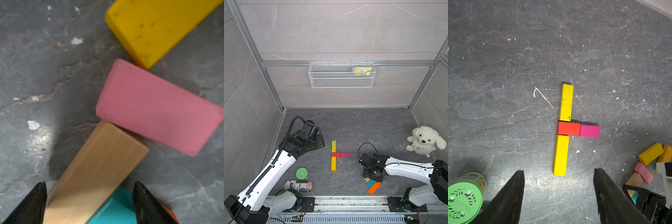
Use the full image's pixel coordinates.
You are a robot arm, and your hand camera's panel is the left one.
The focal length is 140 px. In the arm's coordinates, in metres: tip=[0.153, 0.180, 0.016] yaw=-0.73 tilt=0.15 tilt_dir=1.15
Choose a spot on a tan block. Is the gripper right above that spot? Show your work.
Tan block: pixel (94, 170)
Going straight down, the gripper lands at: (93, 188)
Gap right in the image ≈ 0.000 m
Gap up in the image ≈ 0.020 m
Image right, in the arm's axes = (cos(yaw), sin(yaw)) = (cos(-0.73), sin(-0.73)) = (0.745, -0.667)
Image up, in the arm's axes = (-sin(yaw), cos(yaw)) = (0.667, 0.745)
Move = gap right × image right + gap up × image up = 0.000 × (0.745, -0.667) + 0.020 × (0.667, 0.745) = (0.013, 0.015) m
Target = tip + move = (0.153, 0.180) + (0.013, 0.015) = (0.166, 0.195) m
Length of the move = √(0.013² + 0.015²) = 0.01985 m
Lined up (within 0.02 m)? 0.01985 < 0.02, so yes
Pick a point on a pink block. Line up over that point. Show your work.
Pink block: pixel (160, 108)
Going straight down, the gripper lands at: (93, 188)
Gap right in the image ≈ 0.033 m
Gap up in the image ≈ 0.056 m
Image right, in the arm's axes = (cos(yaw), sin(yaw)) = (cos(-0.73), sin(-0.73)) = (0.745, -0.667)
Image up, in the arm's axes = (-sin(yaw), cos(yaw)) = (0.667, 0.745)
Move = gap right × image right + gap up × image up = 0.033 × (0.745, -0.667) + 0.056 × (0.667, 0.745) = (0.062, 0.020) m
Target = tip + move = (0.153, 0.180) + (0.062, 0.020) = (0.215, 0.200) m
Length of the move = √(0.062² + 0.020²) = 0.065 m
Lined up before the move (within 0.02 m)? 0.065 ≥ 0.02, so no
